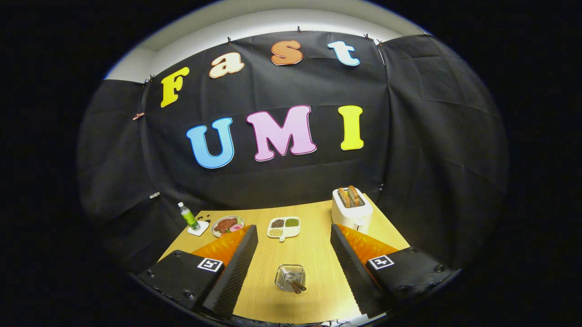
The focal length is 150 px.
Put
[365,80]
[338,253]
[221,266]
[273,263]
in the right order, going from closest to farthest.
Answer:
[221,266], [338,253], [273,263], [365,80]

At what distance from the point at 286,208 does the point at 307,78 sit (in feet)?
2.92

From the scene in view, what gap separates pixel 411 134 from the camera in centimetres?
68.9

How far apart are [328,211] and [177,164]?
1.06m

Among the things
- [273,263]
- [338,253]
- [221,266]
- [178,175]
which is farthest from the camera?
[178,175]

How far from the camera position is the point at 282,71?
2.341 ft

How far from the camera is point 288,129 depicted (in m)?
0.81

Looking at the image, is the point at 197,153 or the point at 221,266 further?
the point at 197,153

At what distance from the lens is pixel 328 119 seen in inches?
31.64

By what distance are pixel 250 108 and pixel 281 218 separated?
71.1cm

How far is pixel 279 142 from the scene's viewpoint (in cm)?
83.2

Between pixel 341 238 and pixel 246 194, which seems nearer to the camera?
pixel 341 238

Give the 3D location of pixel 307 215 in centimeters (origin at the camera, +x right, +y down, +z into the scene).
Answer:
(8.5, 31.9, 75.8)

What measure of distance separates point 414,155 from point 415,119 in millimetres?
260

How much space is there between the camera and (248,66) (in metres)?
0.69

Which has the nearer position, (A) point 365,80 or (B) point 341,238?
(B) point 341,238

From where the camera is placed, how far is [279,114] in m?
0.79

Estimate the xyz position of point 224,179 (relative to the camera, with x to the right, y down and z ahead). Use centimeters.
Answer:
(-42.7, 11.5, 88.6)

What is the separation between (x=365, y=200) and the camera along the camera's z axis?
0.51 m

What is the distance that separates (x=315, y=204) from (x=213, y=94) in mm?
987

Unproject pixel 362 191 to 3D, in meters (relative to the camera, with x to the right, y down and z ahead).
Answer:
(0.498, 0.218, 0.948)

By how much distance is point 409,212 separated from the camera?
72.9 centimetres

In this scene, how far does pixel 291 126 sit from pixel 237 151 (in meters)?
0.35
